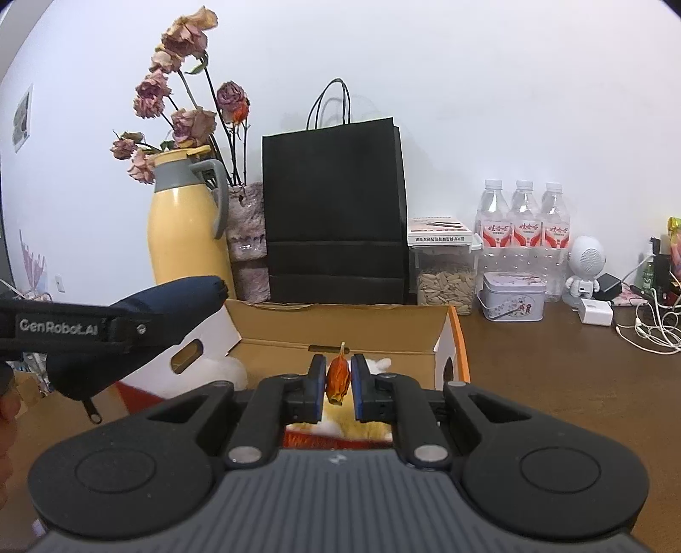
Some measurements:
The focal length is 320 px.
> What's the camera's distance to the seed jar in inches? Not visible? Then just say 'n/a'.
19.6 inches
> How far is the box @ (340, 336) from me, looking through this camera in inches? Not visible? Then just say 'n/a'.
16.9 inches
